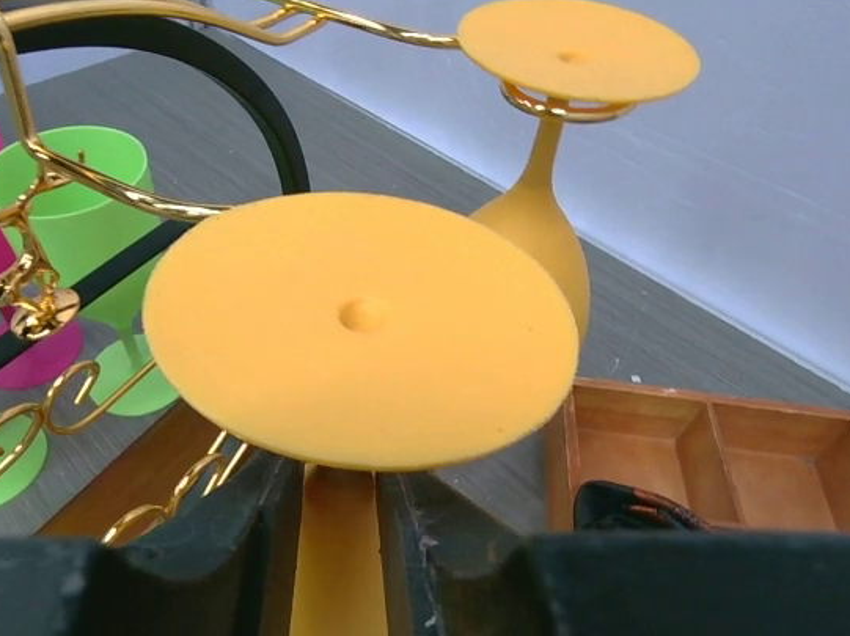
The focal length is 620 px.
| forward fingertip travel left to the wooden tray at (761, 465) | 12.1 cm |
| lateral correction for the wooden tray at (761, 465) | right |
